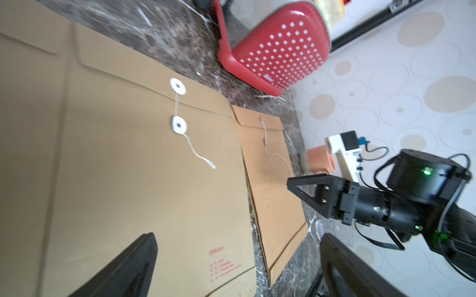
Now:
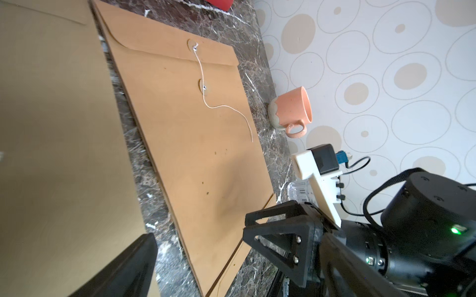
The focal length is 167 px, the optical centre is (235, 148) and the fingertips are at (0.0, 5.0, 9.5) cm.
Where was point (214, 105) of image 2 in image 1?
[270, 153]
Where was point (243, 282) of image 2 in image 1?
[287, 279]
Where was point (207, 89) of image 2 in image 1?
[267, 143]
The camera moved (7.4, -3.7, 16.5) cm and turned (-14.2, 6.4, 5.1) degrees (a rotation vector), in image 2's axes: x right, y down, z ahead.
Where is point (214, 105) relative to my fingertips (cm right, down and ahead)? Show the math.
Same point in image 1: (270, 153)
Lens distortion: small
With the camera's turn undone = (270, 153) rotated by (14.2, -6.4, -5.1) degrees = (250, 109)
Disparity in x = 250 − 214 = 36 px
Pixels from centre = 250 − 235 = 15 px
Depth = (focal length × move right − pixels from centre × move ahead) ÷ disparity = (167 × 7.4 − 15 × 16.5) ÷ 36 = (1235.8 − 247.5) ÷ 36 = 988.3 ÷ 36 = 27.5 cm
Right of the camera ≈ -3.5 cm
Down from the camera ≈ -6.7 cm
From the fingertips = (right, down, depth) − fingertips = (-3.5, -6.7, 27.5) − (0.0, 5.0, 9.5) = (-3.5, -11.7, 18.0) cm
Is that point where the fingertips would close? no
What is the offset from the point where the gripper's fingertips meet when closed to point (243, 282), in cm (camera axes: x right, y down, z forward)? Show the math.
Same point in image 1: (287, 279)
Lens distortion: small
With the camera's turn undone = (287, 279) rotated by (14.2, -6.4, -5.1) degrees = (269, 216)
Disparity in y = 216 − 282 = -66 px
Pixels from centre = 216 − 148 = 68 px
Depth = (focal length × move down − pixels from centre × move ahead) ÷ disparity = (167 × (-3.7) − 68 × 16.5) ÷ (-66) = (-617.9 − 1122) ÷ (-66) = -1739.9 ÷ (-66) = 26.4 cm
Right of the camera ≈ 1.2 cm
Down from the camera ≈ 20.0 cm
From the fingertips = (right, down, depth) − fingertips = (1.2, 20.0, 26.4) − (0.0, 5.0, 9.5) = (1.2, 15.0, 16.9) cm
Is that point where the fingertips would close? no
